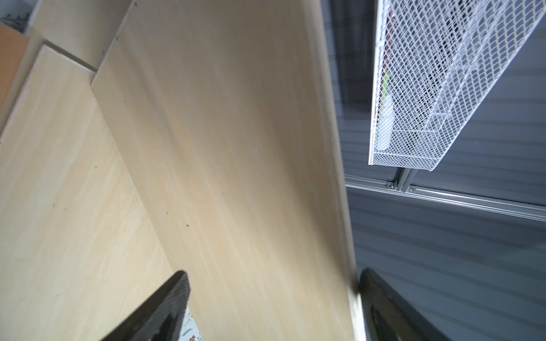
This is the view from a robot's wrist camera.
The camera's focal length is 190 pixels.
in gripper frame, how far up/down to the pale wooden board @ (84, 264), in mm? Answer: Down by 130 millimetres.
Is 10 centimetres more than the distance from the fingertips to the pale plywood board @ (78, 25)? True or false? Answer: false
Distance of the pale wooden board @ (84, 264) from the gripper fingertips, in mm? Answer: Roughly 301 millimetres.
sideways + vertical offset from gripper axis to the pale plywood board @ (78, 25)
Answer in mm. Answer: Left by 227 millimetres, then up by 129 millimetres.
